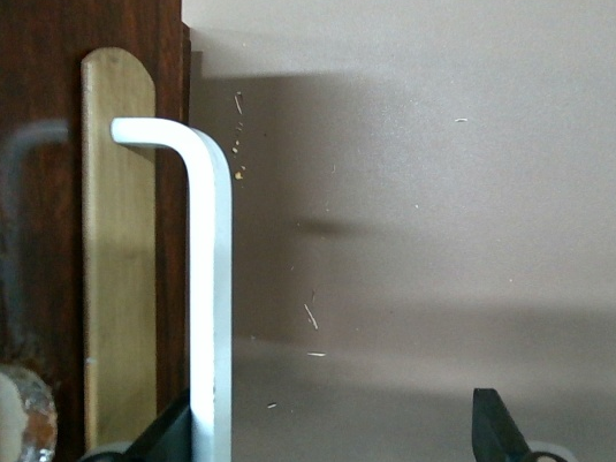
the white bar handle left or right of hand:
left
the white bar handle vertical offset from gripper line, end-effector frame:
up by 3.1 inches
